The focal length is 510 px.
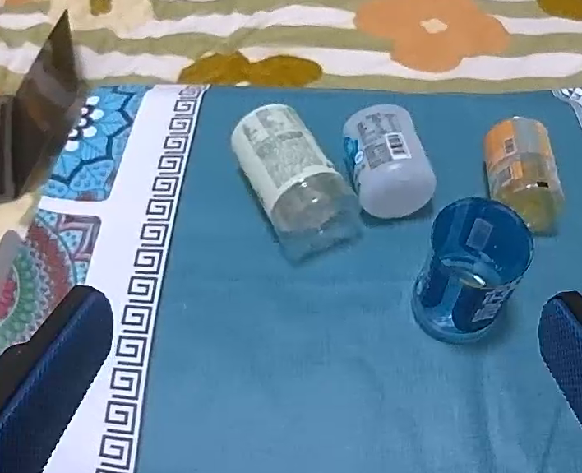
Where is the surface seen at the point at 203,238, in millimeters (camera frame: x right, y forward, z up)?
(-69, 396, -2)

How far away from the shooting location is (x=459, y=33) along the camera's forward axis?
0.85 metres

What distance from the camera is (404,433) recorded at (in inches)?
11.99

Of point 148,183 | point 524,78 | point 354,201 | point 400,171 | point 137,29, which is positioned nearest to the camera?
point 400,171

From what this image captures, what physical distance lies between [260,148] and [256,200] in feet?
0.19

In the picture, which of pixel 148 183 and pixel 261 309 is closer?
pixel 261 309

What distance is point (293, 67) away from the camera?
2.646 feet

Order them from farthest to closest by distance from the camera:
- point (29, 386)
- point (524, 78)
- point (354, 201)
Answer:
point (524, 78) > point (354, 201) > point (29, 386)

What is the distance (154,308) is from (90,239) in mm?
88

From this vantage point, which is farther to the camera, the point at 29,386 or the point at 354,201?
the point at 354,201

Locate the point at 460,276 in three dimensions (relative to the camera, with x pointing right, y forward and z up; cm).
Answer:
(10.1, 29.3, -2.6)

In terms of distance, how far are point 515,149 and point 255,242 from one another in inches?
8.55

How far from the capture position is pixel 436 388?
32.1cm

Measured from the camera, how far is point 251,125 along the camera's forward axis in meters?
0.39

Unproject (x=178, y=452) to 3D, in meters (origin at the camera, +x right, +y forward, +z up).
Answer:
(-0.073, 0.302, -0.141)

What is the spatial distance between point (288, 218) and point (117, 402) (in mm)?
180

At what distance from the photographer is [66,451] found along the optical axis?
0.976 ft

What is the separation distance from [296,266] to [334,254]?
1.21 inches

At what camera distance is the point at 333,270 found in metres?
0.38

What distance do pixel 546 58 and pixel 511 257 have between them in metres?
0.67

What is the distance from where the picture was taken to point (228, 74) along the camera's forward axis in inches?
31.51

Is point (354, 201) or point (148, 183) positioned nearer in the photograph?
point (354, 201)

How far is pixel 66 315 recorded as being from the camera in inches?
3.92
